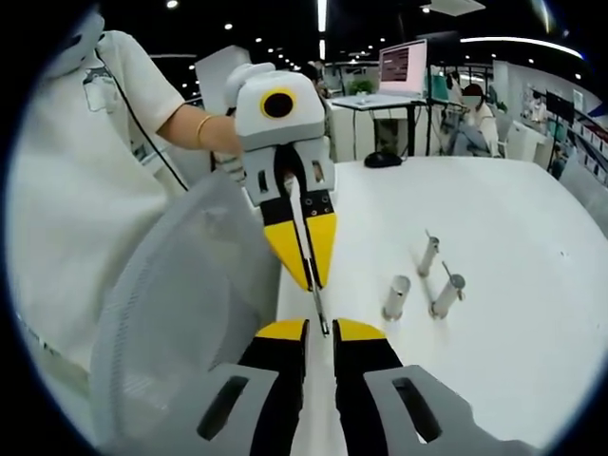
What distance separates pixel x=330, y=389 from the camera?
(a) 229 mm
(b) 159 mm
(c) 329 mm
(b)
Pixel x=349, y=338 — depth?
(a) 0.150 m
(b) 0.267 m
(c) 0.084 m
(c)
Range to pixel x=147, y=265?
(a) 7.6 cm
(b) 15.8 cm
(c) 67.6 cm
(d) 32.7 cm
(b)
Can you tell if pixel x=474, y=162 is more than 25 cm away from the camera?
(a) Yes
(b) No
(a)
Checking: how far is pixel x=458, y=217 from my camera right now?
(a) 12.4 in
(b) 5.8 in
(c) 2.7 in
(a)
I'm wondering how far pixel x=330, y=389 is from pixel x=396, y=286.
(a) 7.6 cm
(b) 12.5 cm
(b)
